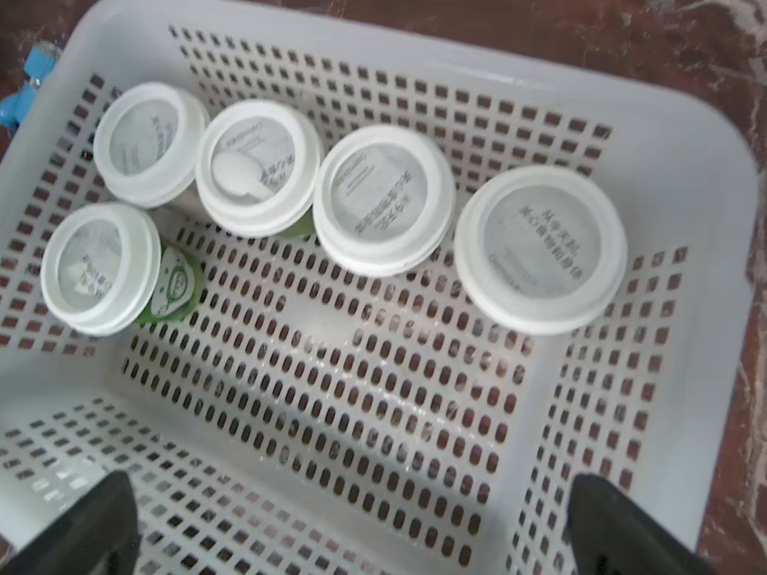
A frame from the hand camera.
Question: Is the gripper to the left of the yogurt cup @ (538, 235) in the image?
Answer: Yep

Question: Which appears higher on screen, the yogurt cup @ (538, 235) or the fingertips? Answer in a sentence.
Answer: In the photo, the yogurt cup @ (538, 235) appears higher than the fingertips.

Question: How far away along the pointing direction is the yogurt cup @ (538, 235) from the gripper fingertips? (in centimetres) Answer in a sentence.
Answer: Along the tool axis, the yogurt cup @ (538, 235) sits beyond the tool tip by 12.1 cm.

